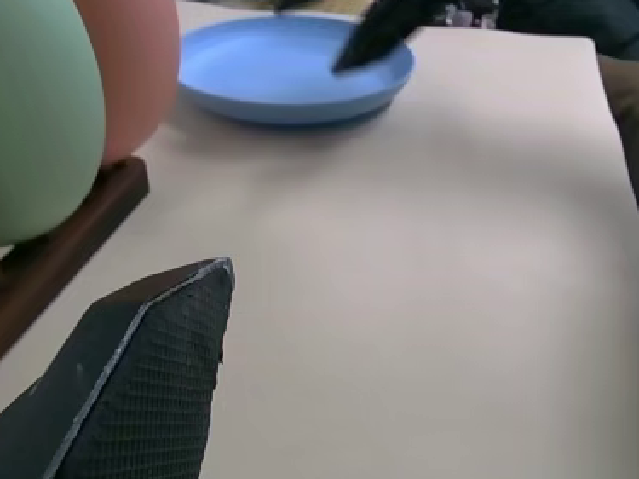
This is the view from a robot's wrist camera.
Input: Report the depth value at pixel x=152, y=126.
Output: about 35.8 cm
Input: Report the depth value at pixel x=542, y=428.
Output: about 25.7 cm
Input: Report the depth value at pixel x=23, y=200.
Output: about 29.6 cm
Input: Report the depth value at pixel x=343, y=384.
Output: about 27.8 cm
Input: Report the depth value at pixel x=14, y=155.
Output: about 28.0 cm
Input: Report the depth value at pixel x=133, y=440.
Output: about 7.1 cm
